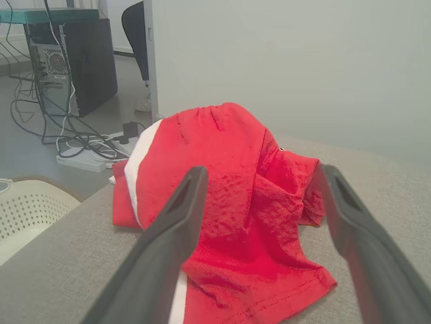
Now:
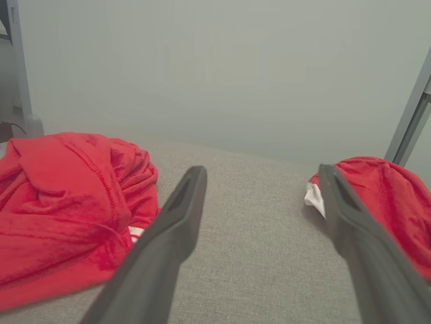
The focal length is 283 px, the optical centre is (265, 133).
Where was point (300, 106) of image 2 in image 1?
[393, 104]
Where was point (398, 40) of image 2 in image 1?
out of view
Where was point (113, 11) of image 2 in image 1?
[225, 26]
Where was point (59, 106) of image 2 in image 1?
[179, 107]
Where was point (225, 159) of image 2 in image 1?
[325, 148]
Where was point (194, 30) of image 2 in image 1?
[292, 37]
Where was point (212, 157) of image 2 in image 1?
[314, 147]
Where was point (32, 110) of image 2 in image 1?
[159, 111]
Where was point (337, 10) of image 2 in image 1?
out of view
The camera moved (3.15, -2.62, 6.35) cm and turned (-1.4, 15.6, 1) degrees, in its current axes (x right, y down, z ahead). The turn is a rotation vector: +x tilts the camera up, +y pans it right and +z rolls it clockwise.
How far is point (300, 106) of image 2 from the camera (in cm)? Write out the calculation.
In image 1: (393, 104)
Lens distortion: small
Corrected for the turn = (393, 104) rotated by (1.4, -15.6, -1) degrees = (308, 98)
Disparity in x = 308 - 300 = 8 px, too small to triangulate
Depth ≈ 70.1 cm
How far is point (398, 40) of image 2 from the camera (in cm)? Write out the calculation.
In image 1: out of view, so can't triangulate
Depth ≈ 63.8 cm
